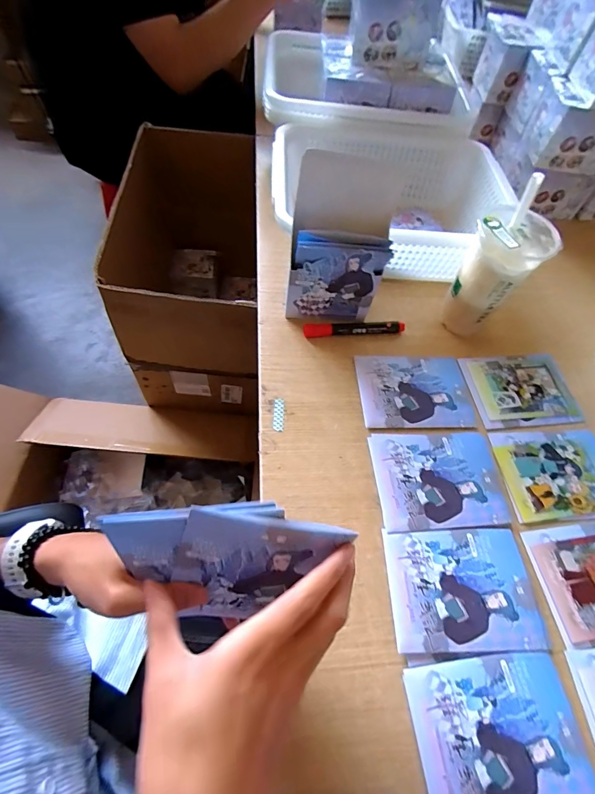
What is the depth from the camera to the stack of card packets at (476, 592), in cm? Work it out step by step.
Opposite edges: (389, 593), (534, 593)
Physical size across the line of sight: about 14.4 cm
Apparent size = 534 - 389 = 145 px
Focal length: about 390 px
Depth = focal length * physical size / apparent size = 390 * 14.4 / 145 = 38.7 cm
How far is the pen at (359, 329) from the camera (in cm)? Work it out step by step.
Opposite edges: (302, 331), (404, 326)
Physical size across the line of sight: about 14.5 cm
Apparent size = sqrt((404 - 302)^2 + (331 - 326)^2) = 102 px
Depth = focal length * physical size / apparent size = 390 * 14.5 / 102 = 55.4 cm
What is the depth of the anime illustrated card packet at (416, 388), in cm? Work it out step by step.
Opposite edges: (359, 394), (470, 392)
Physical size across the line of sight: about 14.6 cm
Apparent size = sqrt((470 - 359)^2 + (394 - 392)^2) = 111 px
Depth = focal length * physical size / apparent size = 390 * 14.6 / 111 = 51.3 cm
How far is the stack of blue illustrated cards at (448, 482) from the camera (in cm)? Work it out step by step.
Opposite edges: (375, 482), (500, 482)
Physical size across the line of sight: about 14.4 cm
Apparent size = 500 - 375 = 125 px
Depth = focal length * physical size / apparent size = 390 * 14.4 / 125 = 44.9 cm
